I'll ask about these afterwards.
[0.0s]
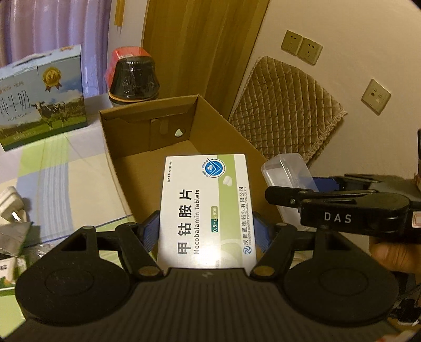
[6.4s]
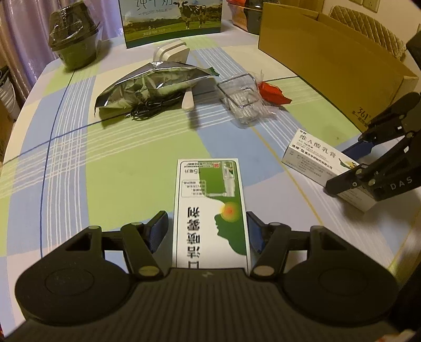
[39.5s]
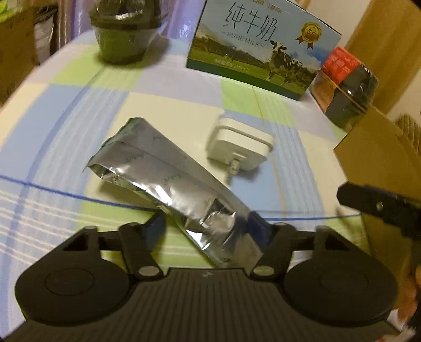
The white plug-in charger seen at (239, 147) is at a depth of 0.20m.
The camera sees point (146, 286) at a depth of 0.05m.
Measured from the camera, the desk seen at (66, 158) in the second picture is 0.21m away.
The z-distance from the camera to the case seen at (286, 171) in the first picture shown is 0.20m.
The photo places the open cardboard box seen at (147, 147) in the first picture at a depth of 0.42m.
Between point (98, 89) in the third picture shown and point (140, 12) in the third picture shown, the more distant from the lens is point (98, 89) in the third picture shown.
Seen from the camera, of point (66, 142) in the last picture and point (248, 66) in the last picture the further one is point (248, 66) in the last picture.
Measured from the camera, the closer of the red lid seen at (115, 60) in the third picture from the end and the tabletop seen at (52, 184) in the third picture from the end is the tabletop.
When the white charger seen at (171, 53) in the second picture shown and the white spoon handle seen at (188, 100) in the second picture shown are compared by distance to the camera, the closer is the white spoon handle.
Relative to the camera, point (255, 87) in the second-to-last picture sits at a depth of 0.26m.
